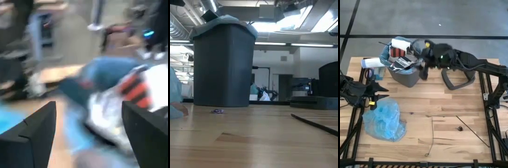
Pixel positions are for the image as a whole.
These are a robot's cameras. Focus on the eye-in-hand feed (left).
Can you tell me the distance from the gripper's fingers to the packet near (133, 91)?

It measures 0.21 meters.

